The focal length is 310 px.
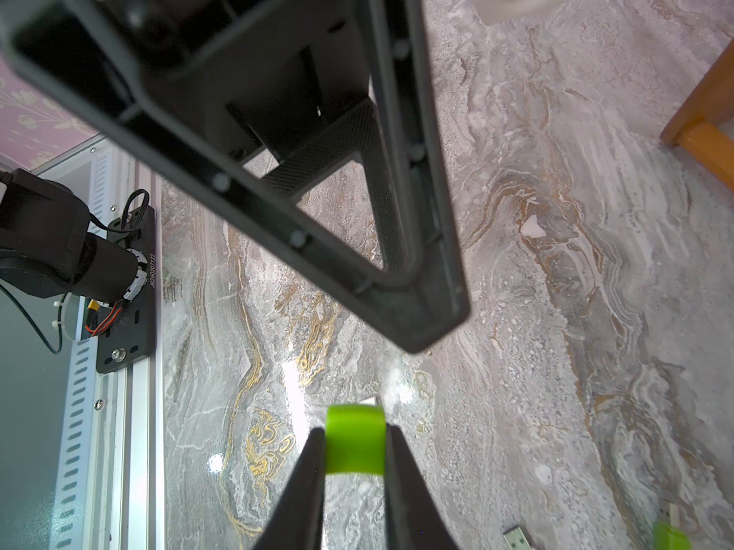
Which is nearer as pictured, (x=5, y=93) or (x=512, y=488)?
(x=512, y=488)

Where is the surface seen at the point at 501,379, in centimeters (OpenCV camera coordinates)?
(10.3, 7.5, 24.5)

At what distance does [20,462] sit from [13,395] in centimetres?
8.1

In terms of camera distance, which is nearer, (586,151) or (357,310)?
(357,310)

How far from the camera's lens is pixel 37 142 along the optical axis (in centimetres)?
48.4

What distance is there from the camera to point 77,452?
0.308 metres

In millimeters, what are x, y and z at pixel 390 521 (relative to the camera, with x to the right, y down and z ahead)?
(6, 60, 82)

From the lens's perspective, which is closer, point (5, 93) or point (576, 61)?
point (576, 61)

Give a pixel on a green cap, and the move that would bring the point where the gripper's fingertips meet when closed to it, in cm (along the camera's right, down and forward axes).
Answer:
(356, 440), offset (0.1, -0.5, -0.6)

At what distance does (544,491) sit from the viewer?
0.217 meters

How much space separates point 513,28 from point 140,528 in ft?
2.010

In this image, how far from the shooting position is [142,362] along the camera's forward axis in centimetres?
32.9

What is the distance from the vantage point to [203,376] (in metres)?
0.305

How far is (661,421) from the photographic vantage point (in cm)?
21.5

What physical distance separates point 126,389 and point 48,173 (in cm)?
44.0

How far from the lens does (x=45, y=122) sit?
1.530 ft

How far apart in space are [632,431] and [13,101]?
0.814 m

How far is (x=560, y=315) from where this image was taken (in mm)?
250
